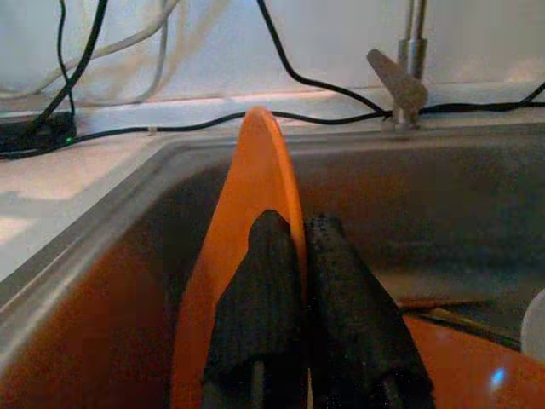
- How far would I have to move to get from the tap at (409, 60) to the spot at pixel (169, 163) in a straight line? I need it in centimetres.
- It comes to 26.1 centimetres.
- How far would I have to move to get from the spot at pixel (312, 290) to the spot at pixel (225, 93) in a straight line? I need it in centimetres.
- It comes to 39.2 centimetres.
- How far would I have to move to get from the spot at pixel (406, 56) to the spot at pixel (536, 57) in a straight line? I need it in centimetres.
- It comes to 17.5 centimetres.
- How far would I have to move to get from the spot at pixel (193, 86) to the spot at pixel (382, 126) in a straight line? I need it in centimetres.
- It comes to 23.3 centimetres.
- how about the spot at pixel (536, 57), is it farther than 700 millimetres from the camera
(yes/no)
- No
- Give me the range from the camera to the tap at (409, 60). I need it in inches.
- It's roughly 13.6 inches from the lens.
